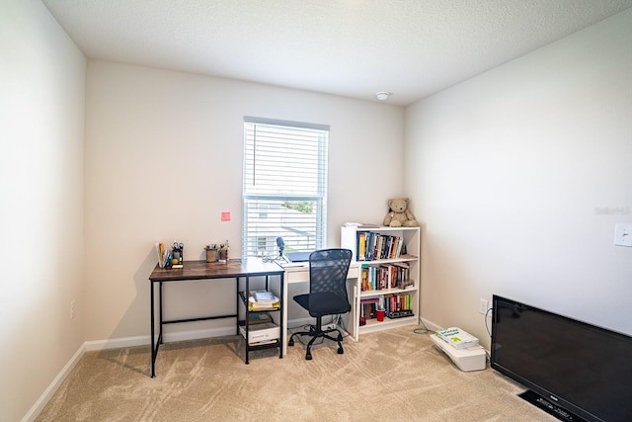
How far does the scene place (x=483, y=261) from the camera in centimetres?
285

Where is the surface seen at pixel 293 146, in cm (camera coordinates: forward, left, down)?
(342, 25, -74)

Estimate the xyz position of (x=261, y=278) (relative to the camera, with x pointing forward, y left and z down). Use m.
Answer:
(3.29, 0.61, 0.74)

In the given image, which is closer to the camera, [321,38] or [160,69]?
[321,38]

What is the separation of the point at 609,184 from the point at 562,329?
3.35 ft

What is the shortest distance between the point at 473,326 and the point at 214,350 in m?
2.52

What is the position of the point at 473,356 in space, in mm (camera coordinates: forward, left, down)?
(2555, -1351, 1245)

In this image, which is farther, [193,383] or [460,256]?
[460,256]

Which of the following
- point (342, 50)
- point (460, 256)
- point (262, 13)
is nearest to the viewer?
point (262, 13)

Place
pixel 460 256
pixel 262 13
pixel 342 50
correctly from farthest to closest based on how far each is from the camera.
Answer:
pixel 460 256 > pixel 342 50 > pixel 262 13

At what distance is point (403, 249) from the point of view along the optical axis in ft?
12.3

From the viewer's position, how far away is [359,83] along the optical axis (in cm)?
317

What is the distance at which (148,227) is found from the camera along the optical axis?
2.88 m

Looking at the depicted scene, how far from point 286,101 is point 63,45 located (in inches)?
75.3

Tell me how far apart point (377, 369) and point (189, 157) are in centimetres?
266

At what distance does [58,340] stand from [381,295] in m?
2.96

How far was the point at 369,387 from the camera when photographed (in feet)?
7.50

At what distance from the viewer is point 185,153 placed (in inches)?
118

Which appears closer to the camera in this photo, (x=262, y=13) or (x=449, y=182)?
(x=262, y=13)

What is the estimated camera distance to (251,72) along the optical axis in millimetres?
2930

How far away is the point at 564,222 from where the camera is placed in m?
2.22

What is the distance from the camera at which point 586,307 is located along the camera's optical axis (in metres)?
2.08

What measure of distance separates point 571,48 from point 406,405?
284 cm
